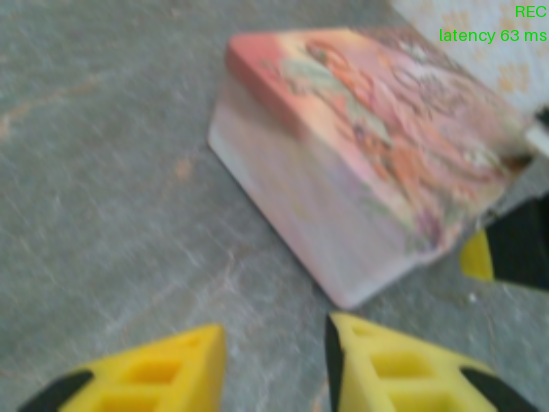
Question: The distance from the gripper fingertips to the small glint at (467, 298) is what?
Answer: 260 mm, roughly.

